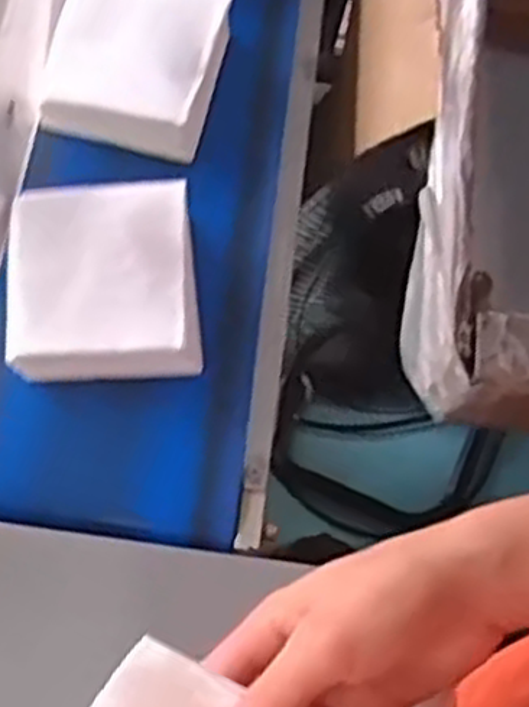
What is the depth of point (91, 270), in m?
0.50
